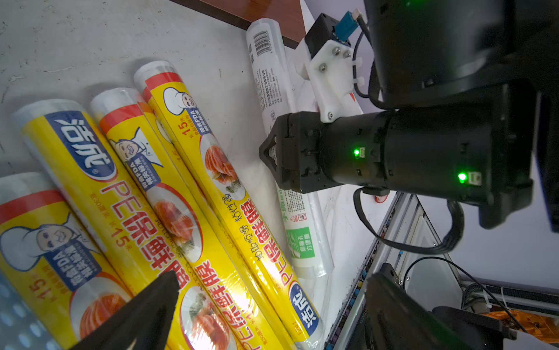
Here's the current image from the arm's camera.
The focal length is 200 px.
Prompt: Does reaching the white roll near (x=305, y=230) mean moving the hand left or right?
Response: right

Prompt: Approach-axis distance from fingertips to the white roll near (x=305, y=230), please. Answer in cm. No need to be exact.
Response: about 12 cm

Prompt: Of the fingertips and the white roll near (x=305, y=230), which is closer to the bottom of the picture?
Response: the fingertips

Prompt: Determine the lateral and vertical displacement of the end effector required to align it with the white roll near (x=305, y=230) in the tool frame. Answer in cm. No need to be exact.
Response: right by 4 cm, down by 7 cm

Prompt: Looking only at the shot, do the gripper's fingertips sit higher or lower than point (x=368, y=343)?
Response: higher

